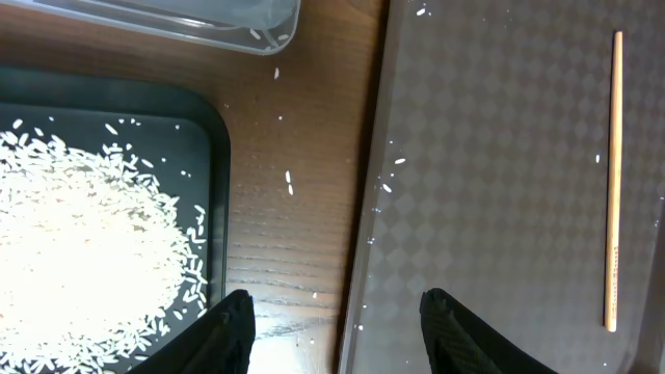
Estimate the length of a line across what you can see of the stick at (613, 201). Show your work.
Physical size ≈ 24.3 cm
Endpoints: (610, 331), (618, 31)
Size in the image = √((618 − 610)² + (331 − 31)²) = 300 px
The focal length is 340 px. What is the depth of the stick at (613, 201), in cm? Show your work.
Depth = focal length × physical size / size in the image = 340 × 24.3 / 300 = 27.5 cm
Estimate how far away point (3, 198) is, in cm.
15.6
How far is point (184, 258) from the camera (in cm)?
18.1
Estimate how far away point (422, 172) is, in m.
0.220
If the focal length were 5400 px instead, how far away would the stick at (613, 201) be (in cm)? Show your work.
Depth = focal length × physical size / size in the image = 5400 × 24.3 / 300 = 437.4 cm
